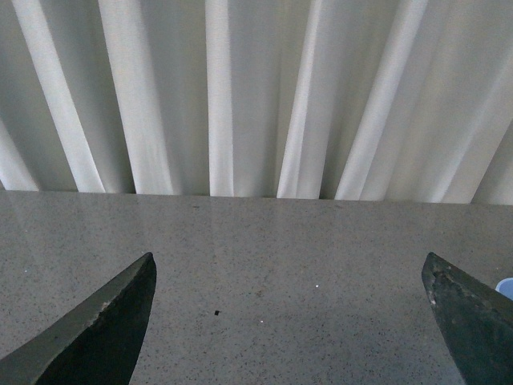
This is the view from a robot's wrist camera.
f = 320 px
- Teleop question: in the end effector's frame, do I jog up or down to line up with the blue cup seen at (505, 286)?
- down
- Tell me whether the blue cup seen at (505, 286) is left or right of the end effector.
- right
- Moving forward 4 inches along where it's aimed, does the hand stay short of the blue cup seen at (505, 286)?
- yes
